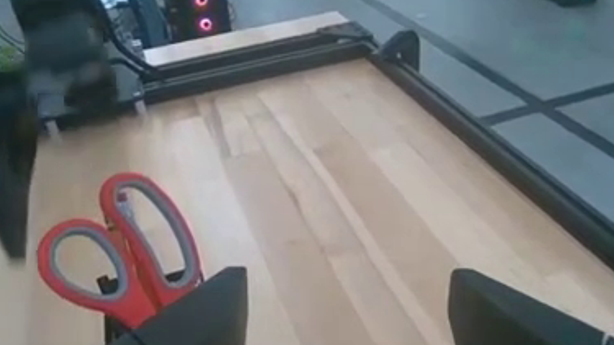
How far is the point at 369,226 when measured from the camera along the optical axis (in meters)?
0.45

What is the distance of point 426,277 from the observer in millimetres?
396

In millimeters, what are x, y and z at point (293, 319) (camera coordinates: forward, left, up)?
(374, 9, -105)

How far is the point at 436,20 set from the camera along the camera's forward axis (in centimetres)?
295.3

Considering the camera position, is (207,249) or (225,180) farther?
(225,180)

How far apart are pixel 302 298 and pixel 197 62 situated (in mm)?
428

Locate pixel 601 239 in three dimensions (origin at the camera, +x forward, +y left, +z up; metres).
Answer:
(0.393, -0.218, -0.050)

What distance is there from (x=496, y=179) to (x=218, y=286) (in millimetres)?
433

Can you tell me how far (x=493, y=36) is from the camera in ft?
8.90

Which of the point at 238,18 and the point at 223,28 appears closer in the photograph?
the point at 223,28

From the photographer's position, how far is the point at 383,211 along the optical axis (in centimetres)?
46.2

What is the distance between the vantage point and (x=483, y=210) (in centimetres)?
45.2

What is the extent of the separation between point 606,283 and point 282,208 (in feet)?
0.86

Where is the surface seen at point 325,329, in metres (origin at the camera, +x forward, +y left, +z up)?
(0.365, -0.012, -0.109)

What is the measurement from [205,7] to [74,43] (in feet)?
8.22

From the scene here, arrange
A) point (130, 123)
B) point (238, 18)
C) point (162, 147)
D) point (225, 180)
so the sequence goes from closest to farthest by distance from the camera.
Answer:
1. point (225, 180)
2. point (162, 147)
3. point (130, 123)
4. point (238, 18)

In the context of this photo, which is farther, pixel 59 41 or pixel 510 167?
pixel 510 167

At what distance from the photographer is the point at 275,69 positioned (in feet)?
2.31

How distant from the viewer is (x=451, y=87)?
2.33 m

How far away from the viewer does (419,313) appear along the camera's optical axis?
1.210 ft

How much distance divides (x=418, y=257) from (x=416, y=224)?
39 mm

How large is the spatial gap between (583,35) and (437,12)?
76.0 cm

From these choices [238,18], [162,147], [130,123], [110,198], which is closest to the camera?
[110,198]
